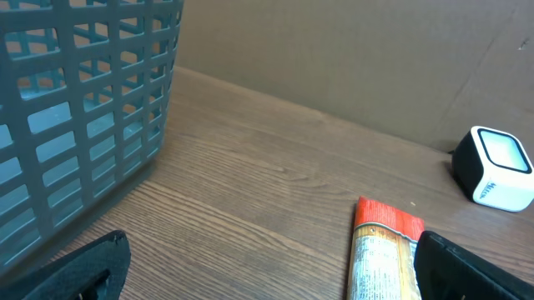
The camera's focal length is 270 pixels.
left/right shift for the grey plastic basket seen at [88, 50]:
left: 11.3 centimeters
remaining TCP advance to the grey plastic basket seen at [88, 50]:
11.0 centimeters
